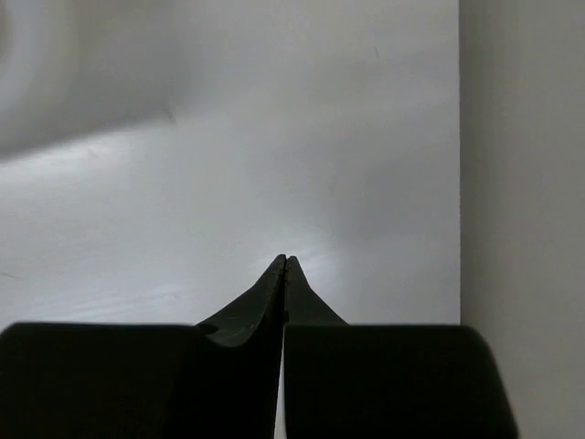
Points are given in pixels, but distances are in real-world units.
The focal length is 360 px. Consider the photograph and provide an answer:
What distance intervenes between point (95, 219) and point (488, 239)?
34.5cm

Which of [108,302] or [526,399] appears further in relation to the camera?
[526,399]

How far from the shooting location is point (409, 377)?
0.031m

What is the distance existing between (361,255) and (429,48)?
0.179 meters

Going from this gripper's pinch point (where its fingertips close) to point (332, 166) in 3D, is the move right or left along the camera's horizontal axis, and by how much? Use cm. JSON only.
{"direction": "right", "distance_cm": 3.2}

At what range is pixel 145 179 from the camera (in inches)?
10.30

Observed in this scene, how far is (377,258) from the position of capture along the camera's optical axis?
323mm

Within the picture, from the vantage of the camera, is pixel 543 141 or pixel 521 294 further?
pixel 521 294

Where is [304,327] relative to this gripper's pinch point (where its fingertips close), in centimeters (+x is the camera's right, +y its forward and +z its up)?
(0.6, -11.5, 0.8)

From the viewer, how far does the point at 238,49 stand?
0.254 meters

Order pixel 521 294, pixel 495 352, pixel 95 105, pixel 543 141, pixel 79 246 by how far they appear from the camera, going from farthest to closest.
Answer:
1. pixel 495 352
2. pixel 521 294
3. pixel 543 141
4. pixel 79 246
5. pixel 95 105

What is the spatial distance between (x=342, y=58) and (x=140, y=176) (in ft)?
0.573

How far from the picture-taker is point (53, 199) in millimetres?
251

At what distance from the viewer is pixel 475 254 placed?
0.356 meters

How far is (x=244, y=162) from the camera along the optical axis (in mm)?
275

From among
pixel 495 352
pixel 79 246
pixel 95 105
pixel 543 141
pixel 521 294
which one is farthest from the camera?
pixel 495 352

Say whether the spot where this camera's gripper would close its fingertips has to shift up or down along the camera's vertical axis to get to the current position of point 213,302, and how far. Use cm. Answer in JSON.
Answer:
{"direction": "down", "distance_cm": 5.2}

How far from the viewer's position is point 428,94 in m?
0.295

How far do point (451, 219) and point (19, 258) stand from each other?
350mm

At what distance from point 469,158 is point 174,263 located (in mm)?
274

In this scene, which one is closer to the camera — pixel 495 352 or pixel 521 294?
pixel 521 294

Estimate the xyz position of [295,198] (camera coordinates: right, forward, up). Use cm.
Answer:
(-0.4, 29.1, 1.5)

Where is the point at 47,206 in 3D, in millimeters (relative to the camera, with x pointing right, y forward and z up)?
(-179, 251, 8)

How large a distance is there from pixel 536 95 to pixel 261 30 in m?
0.220

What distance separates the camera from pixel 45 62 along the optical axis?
229 mm

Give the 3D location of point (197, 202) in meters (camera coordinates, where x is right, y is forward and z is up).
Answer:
(-0.079, 0.274, 0.011)

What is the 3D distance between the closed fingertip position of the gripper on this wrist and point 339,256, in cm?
17.0
